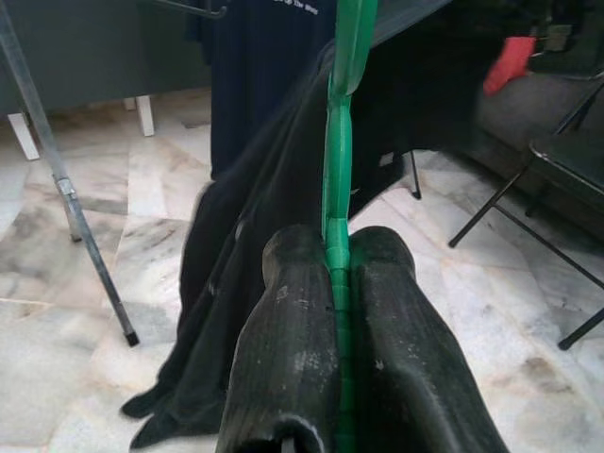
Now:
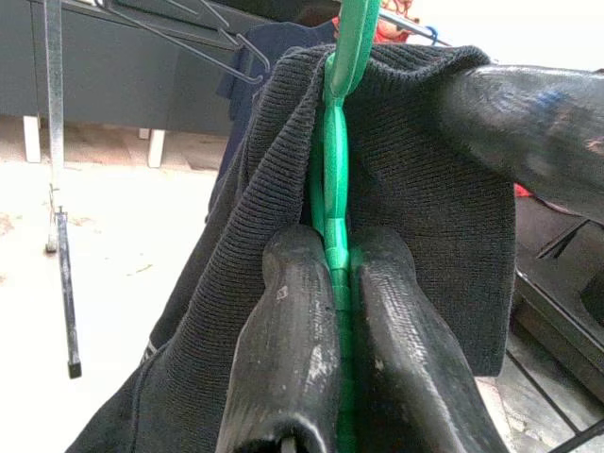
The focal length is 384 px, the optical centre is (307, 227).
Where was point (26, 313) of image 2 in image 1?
[74, 300]
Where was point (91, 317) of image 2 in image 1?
[132, 291]
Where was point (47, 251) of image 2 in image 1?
[74, 241]
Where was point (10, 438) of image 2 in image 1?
[97, 405]
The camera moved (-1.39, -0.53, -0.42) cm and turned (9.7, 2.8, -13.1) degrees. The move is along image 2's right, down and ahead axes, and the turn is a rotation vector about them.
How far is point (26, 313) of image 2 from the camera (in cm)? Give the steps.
Match in image 1: (74, 300)
Lens distortion: small
Without the rotation = (74, 300) rotated by (-9.7, -2.8, 13.1) degrees = (19, 311)
Shift in x = 19 - 26 = -7 px, too small to triangulate
Depth by eye ≈ 84.0 cm
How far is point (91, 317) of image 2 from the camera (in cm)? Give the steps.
Match in image 1: (132, 291)
Lens distortion: small
Without the rotation = (132, 291) rotated by (-9.7, -2.8, 13.1) degrees = (84, 315)
Shift in x = 84 - 91 = -7 px, too small to triangulate
Depth by eye ≈ 88.4 cm
